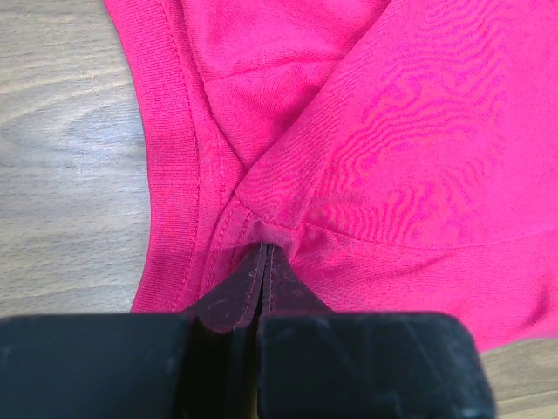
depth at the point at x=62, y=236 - 14 centimetres
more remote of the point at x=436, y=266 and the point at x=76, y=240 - the point at x=436, y=266
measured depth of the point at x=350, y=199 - 15 centimetres
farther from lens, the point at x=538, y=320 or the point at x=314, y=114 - the point at x=538, y=320
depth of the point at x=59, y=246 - 14 centimetres
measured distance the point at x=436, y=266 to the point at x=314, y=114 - 9 centimetres
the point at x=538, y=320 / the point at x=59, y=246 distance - 23 centimetres
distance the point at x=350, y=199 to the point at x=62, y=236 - 12 centimetres
